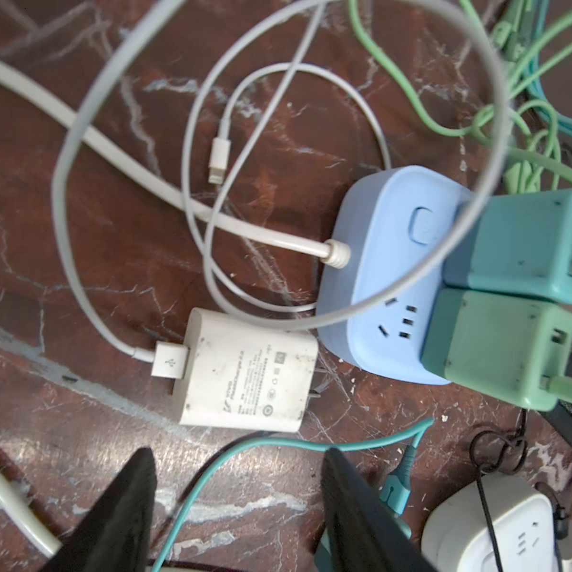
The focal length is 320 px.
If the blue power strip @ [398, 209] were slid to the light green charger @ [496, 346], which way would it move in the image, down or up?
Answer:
Down.
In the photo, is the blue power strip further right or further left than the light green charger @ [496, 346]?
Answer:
Left.
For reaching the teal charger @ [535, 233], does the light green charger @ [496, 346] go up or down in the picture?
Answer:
Up.
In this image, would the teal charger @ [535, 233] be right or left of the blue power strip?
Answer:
Right.
